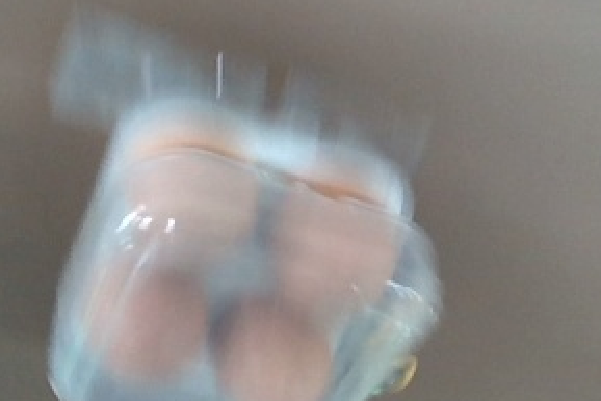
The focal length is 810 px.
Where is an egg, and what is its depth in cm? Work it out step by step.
Position in the image: (271, 360)
Edge pixels: (223, 336), (325, 394)
Apparent span = sqrt((325 - 223)**2 + (394 - 336)**2) = 117 px
Actual span ~ 4.0 cm
Distance from the camera = focal length * actual span / apparent span = 810 * 4.0 / 117 = 27.7 cm
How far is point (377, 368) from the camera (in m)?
0.291
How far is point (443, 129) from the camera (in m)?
0.288
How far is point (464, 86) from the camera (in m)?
0.281
